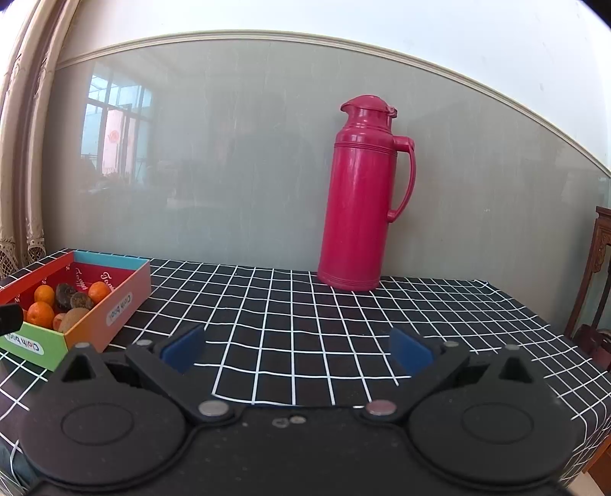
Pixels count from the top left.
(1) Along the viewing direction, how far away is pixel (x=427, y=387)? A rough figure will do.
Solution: It's 0.06 m away.
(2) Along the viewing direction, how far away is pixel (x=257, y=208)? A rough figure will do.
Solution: It's 0.62 m away.
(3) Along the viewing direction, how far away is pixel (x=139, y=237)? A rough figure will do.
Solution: It's 0.62 m away.
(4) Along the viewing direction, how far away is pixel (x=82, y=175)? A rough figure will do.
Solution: It's 0.56 m away.
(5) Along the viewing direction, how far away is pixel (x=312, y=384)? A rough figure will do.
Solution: It's 0.28 m away.
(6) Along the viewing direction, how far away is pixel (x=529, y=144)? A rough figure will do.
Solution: It's 0.60 m away.
